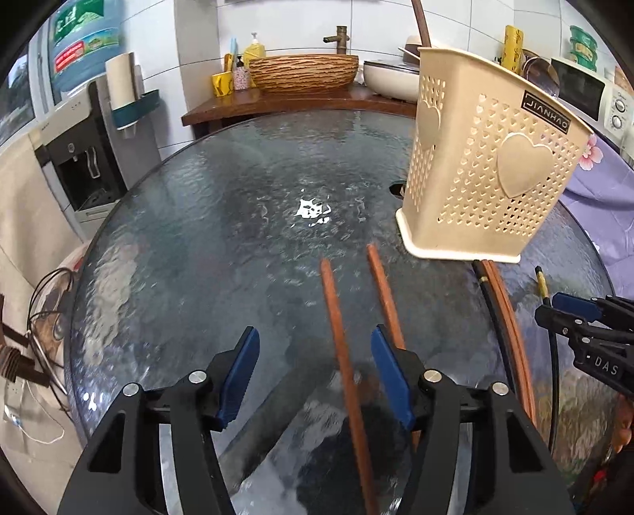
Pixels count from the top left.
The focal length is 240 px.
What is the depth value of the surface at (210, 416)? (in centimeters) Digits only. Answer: 5.7
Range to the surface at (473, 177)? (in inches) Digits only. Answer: 4.9
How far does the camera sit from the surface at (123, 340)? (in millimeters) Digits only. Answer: 137
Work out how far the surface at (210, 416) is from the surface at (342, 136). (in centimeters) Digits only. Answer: 41.3
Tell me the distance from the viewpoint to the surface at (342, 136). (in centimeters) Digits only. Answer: 36.6
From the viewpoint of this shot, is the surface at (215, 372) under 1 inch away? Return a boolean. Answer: false
